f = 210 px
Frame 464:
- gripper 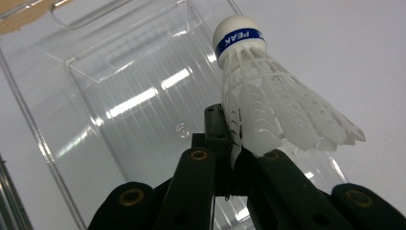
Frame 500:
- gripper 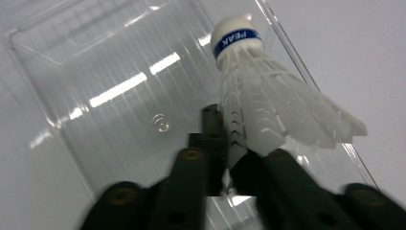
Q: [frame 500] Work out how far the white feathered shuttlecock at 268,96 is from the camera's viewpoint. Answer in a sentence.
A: The white feathered shuttlecock at 268,96 is at a depth of 7.8 cm.
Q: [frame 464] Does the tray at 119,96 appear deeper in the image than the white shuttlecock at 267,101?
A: Yes
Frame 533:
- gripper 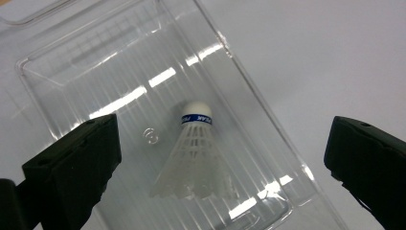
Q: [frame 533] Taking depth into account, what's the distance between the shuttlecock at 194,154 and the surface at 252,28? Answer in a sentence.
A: The direct distance between the shuttlecock at 194,154 and the surface at 252,28 works out to 13.5 cm.
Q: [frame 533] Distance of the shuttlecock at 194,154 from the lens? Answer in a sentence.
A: The depth at the shuttlecock at 194,154 is 18.6 cm.
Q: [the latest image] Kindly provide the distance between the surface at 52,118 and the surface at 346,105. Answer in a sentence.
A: The vector from the surface at 52,118 to the surface at 346,105 has a length of 27.9 cm.
